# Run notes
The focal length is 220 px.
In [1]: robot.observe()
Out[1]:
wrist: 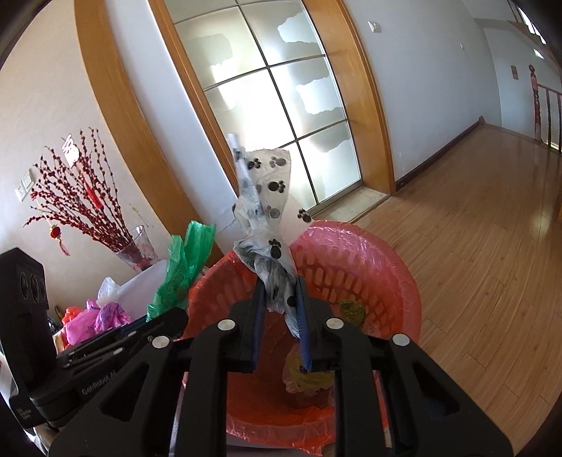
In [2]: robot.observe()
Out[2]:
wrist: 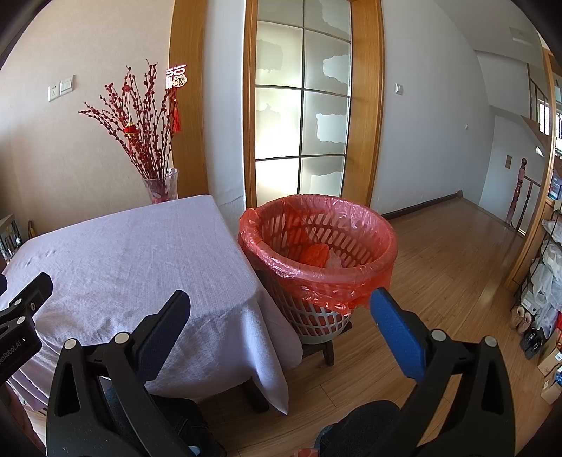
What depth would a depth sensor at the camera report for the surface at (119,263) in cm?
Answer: 29.0 centimetres.
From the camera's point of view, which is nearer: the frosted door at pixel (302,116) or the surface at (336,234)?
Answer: The surface at (336,234).
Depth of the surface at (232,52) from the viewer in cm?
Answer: 77.6 centimetres.
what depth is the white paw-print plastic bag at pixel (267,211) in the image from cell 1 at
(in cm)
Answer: 11.8 centimetres.
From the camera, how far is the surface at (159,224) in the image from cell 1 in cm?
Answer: 88.1 centimetres.
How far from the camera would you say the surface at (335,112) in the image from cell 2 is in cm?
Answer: 149.4 centimetres.
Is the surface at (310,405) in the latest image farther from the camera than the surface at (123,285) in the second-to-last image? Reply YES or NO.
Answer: YES.
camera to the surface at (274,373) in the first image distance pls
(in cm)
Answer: 32.6 centimetres.
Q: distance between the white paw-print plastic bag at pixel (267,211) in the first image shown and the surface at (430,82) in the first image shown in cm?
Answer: 210.9 centimetres.
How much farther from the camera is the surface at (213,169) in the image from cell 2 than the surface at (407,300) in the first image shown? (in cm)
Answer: 87.0 centimetres.
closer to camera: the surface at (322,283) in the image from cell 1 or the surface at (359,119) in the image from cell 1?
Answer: The surface at (322,283) in the image from cell 1.
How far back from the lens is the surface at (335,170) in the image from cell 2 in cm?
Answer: 176.2 centimetres.
